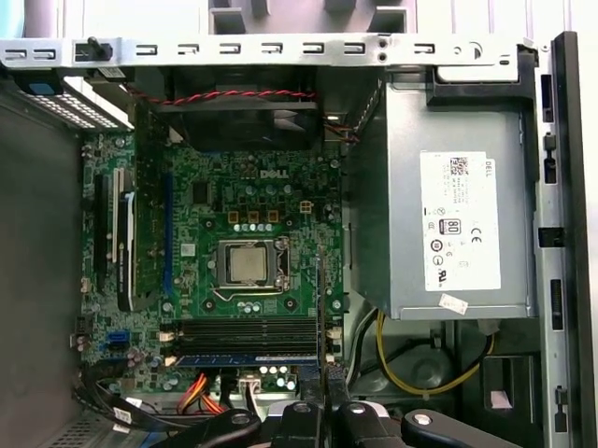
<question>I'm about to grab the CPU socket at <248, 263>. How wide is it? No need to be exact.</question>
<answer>4 cm.</answer>
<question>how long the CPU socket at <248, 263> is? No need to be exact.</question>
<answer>7 cm.</answer>
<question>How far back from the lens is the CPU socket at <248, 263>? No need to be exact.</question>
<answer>34 cm.</answer>
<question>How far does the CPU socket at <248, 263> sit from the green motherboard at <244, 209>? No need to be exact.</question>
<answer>5 cm.</answer>
